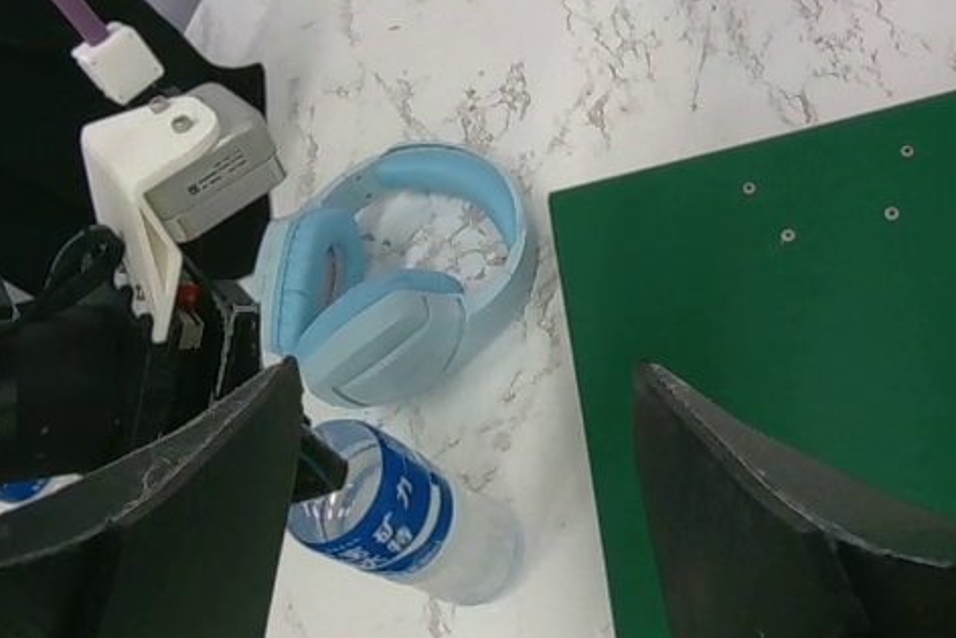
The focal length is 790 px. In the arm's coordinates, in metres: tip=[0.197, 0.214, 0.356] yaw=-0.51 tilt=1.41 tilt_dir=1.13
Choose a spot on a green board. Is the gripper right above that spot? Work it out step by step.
Green board: at (890, 284)
Where the gripper would land: (731, 607)
Error right in the picture ≈ 0.113 m
Error up in the picture ≈ 0.144 m
Picture right, in the arm's axes = (cos(yaw), sin(yaw)) = (cos(-0.51), sin(-0.51)) = (0.873, -0.488)
Picture up, in the arm's axes = (-sin(yaw), cos(yaw)) = (0.488, 0.873)
Move = error right × picture right + error up × picture up = 0.113 × (0.873, -0.488) + 0.144 × (0.488, 0.873) = (0.169, 0.071) m
New position = tip + move = (0.197, 0.214) + (0.169, 0.071) = (0.366, 0.285) m
Length of the move = √(0.169² + 0.071²) = 0.183 m
Lined up (within 0.02 m)? 0.183 ≥ 0.02, so no
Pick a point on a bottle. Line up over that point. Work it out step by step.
Bottle: at (400, 521)
Where the gripper would land: (731, 607)
Error right in the picture ≈ -0.126 m
Error up in the picture ≈ 0.029 m
Picture right, in the arm's axes = (cos(yaw), sin(yaw)) = (cos(-0.51), sin(-0.51)) = (0.873, -0.488)
Picture up, in the arm's axes = (-sin(yaw), cos(yaw)) = (0.488, 0.873)
Move = error right × picture right + error up × picture up = -0.126 × (0.873, -0.488) + 0.029 × (0.488, 0.873) = (-0.096, 0.087) m
New position = tip + move = (0.197, 0.214) + (-0.096, 0.087) = (0.101, 0.301) m
Length of the move = √((-0.096)² + 0.087²) = 0.130 m
Lined up before the move (within 0.02 m)? 0.130 ≥ 0.02, so no
